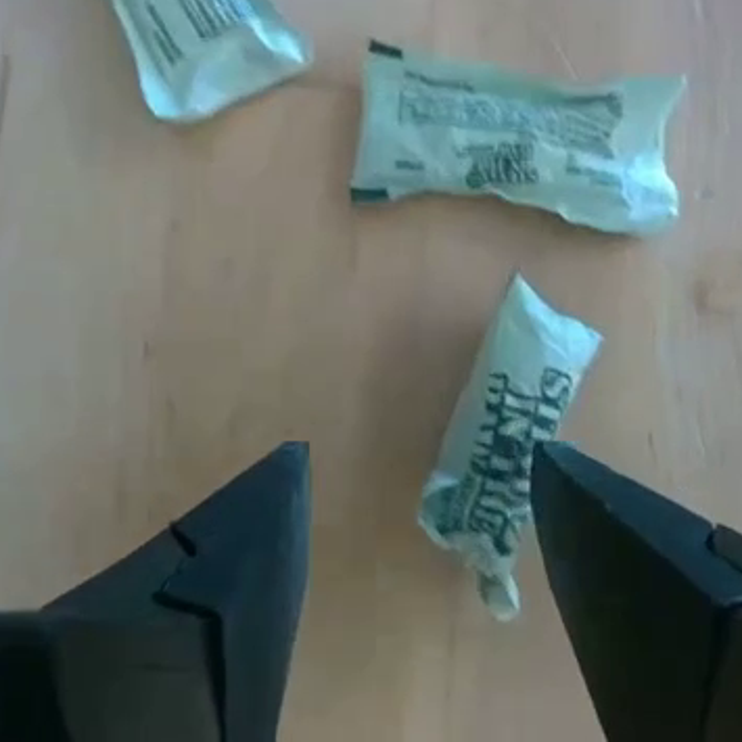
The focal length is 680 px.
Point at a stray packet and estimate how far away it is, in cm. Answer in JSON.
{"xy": [475, 128], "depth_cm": 11.9}
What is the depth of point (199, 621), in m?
0.056
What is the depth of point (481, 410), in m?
0.115
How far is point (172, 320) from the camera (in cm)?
11.9
